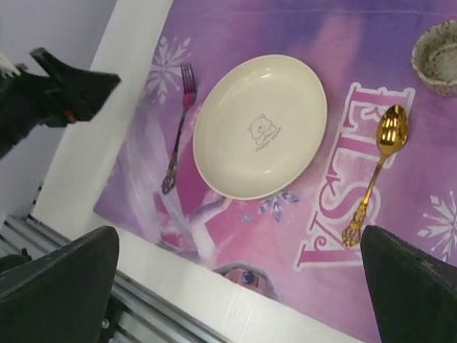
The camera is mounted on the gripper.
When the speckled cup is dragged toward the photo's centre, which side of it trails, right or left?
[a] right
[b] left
a
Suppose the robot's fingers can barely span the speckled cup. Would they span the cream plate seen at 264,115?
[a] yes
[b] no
b
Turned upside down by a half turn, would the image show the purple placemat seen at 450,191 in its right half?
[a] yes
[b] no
b
